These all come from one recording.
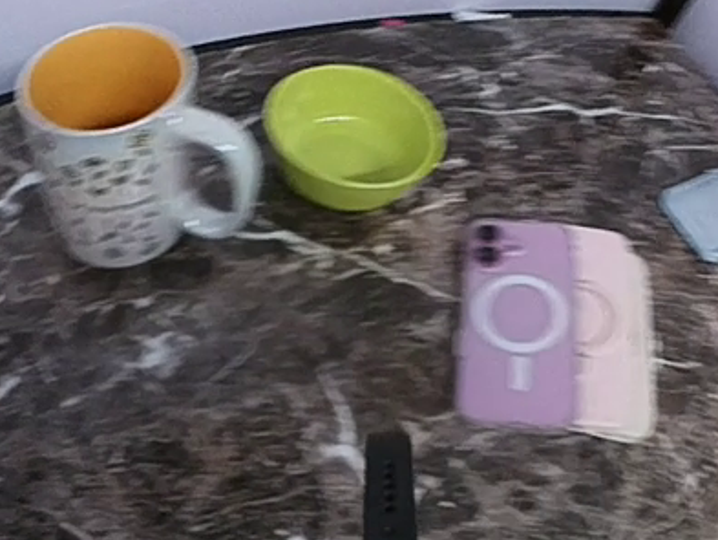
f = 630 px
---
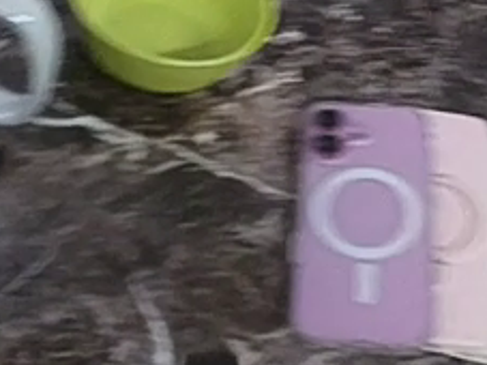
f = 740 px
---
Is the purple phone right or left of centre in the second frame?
right

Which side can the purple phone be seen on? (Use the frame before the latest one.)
right

